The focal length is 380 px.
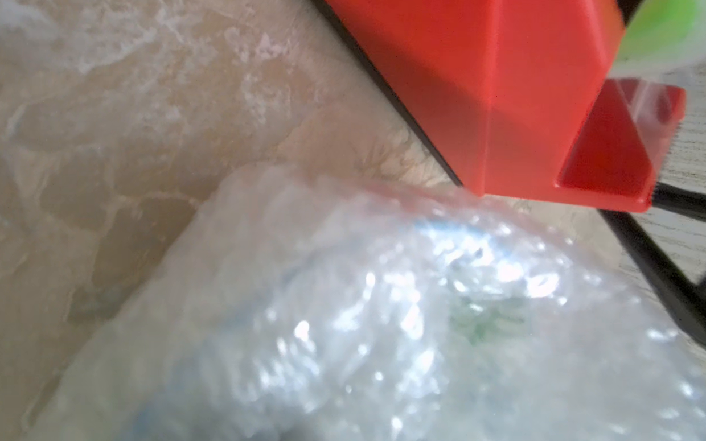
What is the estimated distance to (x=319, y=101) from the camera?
11.8 cm

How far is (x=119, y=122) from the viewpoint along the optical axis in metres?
0.078

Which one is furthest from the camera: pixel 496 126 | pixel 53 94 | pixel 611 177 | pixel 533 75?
pixel 611 177

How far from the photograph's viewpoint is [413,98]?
0.424 feet

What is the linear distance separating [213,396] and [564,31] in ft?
0.351

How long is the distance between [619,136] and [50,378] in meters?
0.185

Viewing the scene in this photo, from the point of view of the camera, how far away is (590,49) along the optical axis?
0.097 meters

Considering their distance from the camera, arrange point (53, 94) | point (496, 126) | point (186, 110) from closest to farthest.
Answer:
1. point (53, 94)
2. point (186, 110)
3. point (496, 126)

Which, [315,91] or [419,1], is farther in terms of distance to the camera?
[315,91]

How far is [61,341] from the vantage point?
0.085 m

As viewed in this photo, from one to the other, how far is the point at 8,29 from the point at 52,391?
0.260 ft

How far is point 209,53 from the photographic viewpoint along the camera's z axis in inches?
3.46

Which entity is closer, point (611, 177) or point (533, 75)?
point (533, 75)

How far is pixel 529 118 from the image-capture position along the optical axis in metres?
0.127

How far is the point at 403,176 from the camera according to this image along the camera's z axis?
163mm

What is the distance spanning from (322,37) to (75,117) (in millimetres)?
72

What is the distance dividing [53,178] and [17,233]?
1.3 cm

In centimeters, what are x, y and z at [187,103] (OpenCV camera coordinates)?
(-4.2, -2.8, 8.8)

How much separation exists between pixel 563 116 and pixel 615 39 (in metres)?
0.027

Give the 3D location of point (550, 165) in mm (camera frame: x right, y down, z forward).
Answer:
(68, -20, 151)

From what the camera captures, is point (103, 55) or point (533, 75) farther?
point (533, 75)

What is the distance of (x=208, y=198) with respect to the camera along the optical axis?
0.101 metres

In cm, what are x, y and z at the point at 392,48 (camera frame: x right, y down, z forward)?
(1.1, -4.7, 10.8)
